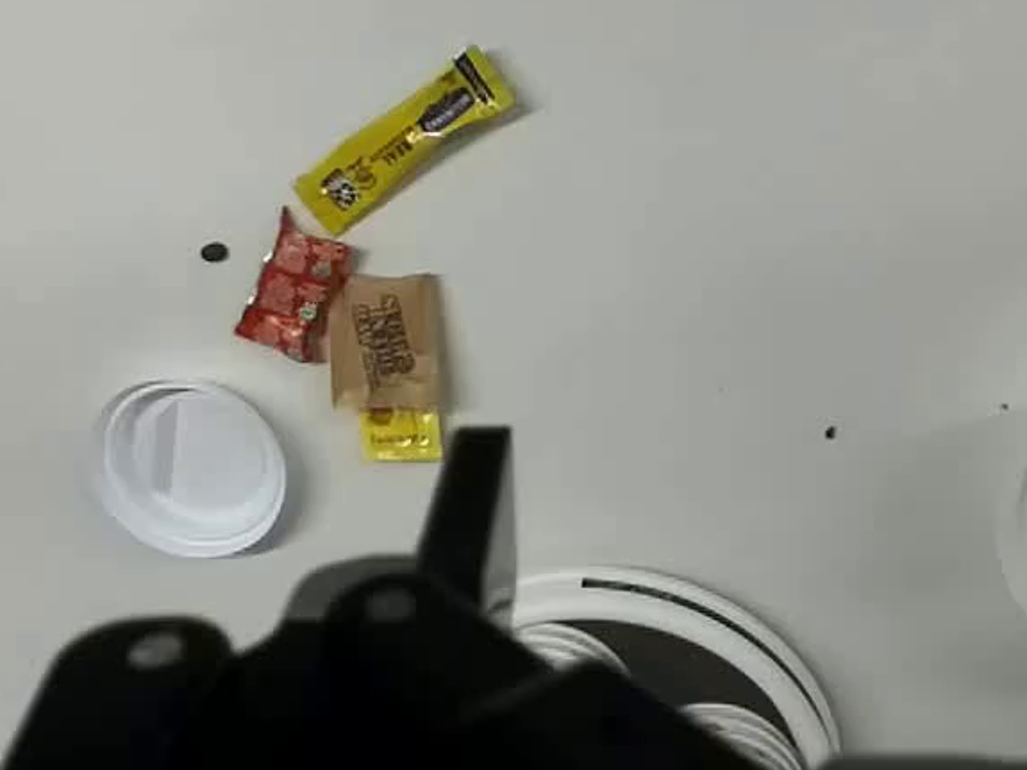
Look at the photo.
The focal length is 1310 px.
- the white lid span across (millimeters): 91
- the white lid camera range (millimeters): 622
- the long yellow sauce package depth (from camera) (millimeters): 545
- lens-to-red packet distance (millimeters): 577
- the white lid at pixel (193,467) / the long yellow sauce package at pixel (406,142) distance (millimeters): 199
